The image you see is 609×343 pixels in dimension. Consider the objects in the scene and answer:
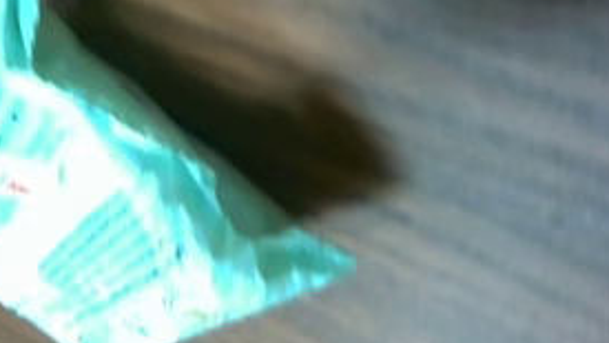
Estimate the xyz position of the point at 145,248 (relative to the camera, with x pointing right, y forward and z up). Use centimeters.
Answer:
(-3.0, 13.1, -1.4)

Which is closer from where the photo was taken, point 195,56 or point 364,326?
point 195,56

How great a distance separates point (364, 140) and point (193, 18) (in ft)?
0.119

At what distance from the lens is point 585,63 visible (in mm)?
102

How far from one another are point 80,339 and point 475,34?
0.394ft

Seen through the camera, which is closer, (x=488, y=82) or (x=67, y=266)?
(x=488, y=82)

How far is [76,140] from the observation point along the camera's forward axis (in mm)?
120

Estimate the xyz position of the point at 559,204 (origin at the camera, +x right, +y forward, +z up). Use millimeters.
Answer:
(36, 117, -5)

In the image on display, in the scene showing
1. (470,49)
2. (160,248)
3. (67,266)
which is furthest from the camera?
(67,266)

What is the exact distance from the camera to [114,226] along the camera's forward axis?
5.17 inches

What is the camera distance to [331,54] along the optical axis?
118mm

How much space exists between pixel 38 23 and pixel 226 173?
42 millimetres

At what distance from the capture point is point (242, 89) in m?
0.131

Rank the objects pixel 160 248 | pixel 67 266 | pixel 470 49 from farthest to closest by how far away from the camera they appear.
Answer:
pixel 67 266
pixel 160 248
pixel 470 49

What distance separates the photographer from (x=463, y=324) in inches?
5.62

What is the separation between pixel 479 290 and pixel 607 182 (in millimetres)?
33

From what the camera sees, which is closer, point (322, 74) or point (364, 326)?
point (322, 74)

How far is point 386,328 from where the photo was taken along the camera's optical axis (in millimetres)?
154

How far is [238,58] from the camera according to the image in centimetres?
12.7

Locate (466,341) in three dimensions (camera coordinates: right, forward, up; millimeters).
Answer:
(29, 145, -32)

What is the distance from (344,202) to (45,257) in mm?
68

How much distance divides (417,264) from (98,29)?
75mm

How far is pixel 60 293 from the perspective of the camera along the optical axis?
16.1 centimetres
